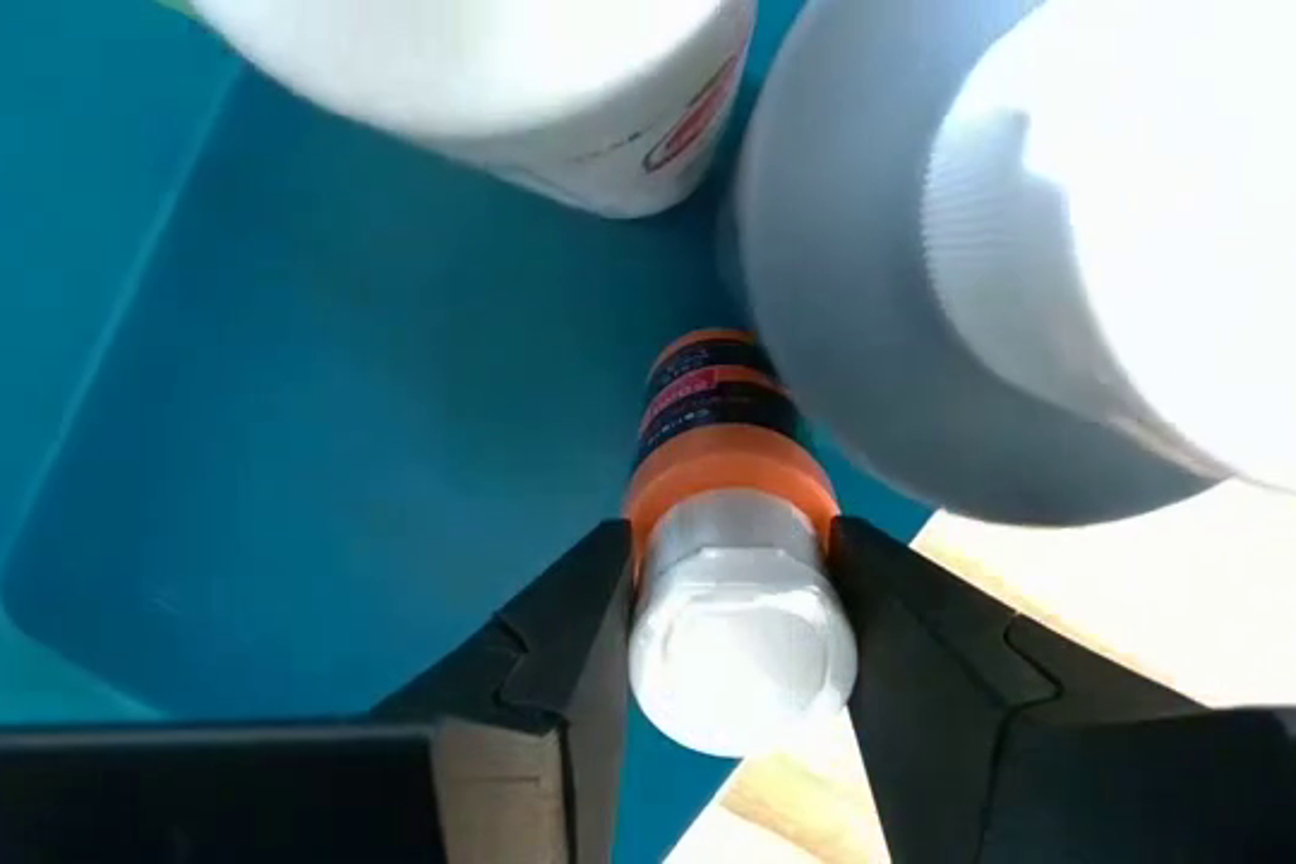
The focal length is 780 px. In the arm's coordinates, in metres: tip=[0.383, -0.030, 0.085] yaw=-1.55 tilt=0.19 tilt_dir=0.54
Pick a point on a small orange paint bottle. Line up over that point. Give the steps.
Small orange paint bottle: pixel (726, 519)
Where the gripper would land: (749, 558)
Gap right in the image ≈ -0.004 m
Gap up in the image ≈ 0.009 m
Image right, in the arm's axes = (cos(yaw), sin(yaw)) = (cos(-1.55), sin(-1.55)) = (0.021, -1.000)
Image up, in the arm's axes = (-sin(yaw), cos(yaw)) = (1.000, 0.021)
Move = gap right × image right + gap up × image up = -0.004 × (0.021, -1.000) + 0.009 × (1.000, 0.021) = (0.009, 0.004) m
Goal = tip + move = (0.383, -0.030) + (0.009, 0.004) = (0.392, -0.026) m
Distance to move = √(0.009² + 0.004²) = 0.010 m
Lined up before moving (within 0.02 m)? 0.010 < 0.02, so yes
